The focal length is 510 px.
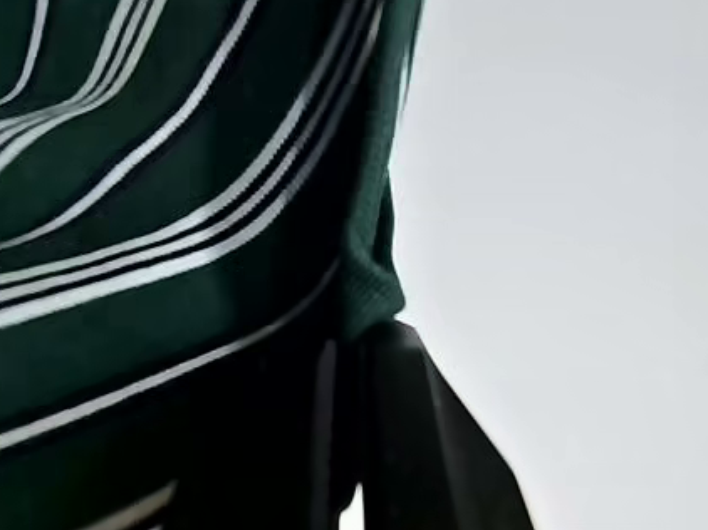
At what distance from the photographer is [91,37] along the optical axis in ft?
0.55

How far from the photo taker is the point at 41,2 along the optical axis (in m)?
0.17

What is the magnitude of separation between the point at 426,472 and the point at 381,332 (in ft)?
0.08

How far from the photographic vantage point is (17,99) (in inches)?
6.64

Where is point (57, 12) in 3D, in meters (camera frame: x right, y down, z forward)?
(-0.097, -0.083, 0.168)

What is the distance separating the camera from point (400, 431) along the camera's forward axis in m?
0.07

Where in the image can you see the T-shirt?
(81, 128)

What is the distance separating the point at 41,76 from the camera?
0.17m

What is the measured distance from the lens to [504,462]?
0.219ft

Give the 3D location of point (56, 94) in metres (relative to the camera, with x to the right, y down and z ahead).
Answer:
(-0.097, -0.056, 0.167)

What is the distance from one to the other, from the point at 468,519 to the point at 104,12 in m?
0.18

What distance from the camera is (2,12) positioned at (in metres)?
0.17

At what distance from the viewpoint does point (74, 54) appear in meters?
0.17
